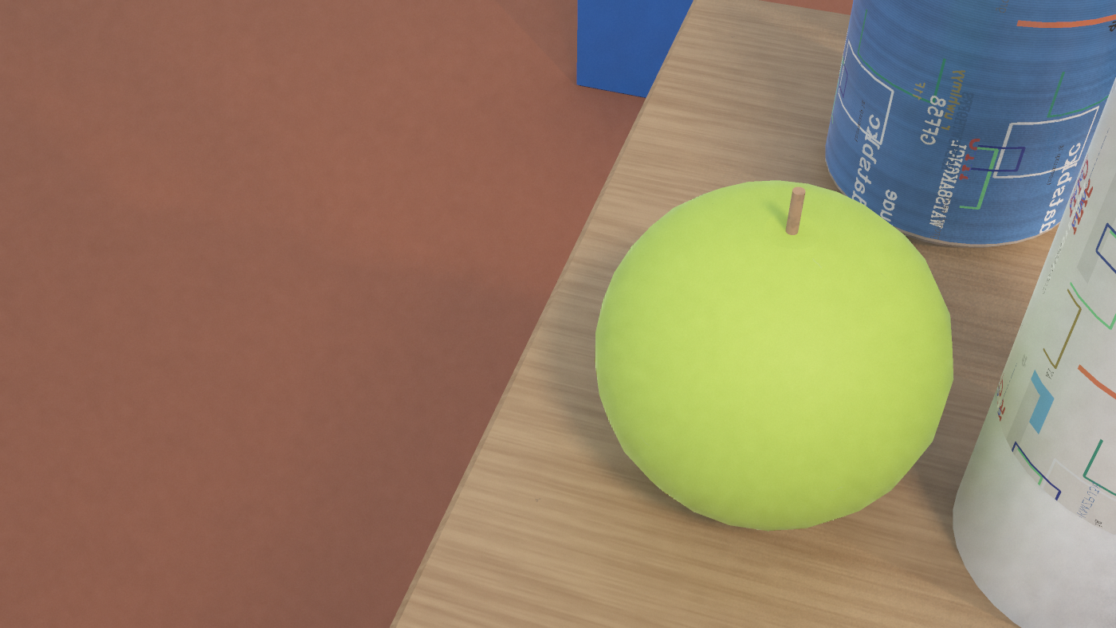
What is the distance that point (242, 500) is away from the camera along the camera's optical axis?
1.238 m

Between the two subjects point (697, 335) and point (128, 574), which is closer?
point (697, 335)

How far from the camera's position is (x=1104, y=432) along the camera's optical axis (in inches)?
8.35

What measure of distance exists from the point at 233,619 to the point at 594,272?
0.916 metres

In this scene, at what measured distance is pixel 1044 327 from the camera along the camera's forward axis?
0.220 m

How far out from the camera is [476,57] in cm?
182.8

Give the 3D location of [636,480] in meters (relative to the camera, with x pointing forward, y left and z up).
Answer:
(0.283, -0.018, -0.039)

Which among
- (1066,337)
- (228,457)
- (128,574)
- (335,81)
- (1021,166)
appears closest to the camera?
(1066,337)

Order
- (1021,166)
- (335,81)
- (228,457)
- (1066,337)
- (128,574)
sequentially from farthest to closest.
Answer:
1. (335,81)
2. (228,457)
3. (128,574)
4. (1021,166)
5. (1066,337)

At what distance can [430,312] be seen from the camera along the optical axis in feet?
4.707

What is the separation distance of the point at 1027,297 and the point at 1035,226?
0.022 m

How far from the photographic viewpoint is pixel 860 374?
0.227 metres

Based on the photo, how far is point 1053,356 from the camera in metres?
0.218

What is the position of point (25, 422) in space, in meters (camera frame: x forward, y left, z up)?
(1.312, 0.582, -0.119)

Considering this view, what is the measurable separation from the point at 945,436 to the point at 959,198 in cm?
7.1

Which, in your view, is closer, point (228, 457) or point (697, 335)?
point (697, 335)

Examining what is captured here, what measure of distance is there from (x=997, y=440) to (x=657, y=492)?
0.077m

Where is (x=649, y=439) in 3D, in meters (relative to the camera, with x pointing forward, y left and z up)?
(0.243, -0.018, -0.025)

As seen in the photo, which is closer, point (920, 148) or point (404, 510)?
point (920, 148)

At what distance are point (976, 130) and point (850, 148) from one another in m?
0.040

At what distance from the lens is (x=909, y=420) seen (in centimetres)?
23.5

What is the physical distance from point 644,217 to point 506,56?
1.526 metres

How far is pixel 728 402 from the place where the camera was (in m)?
0.229
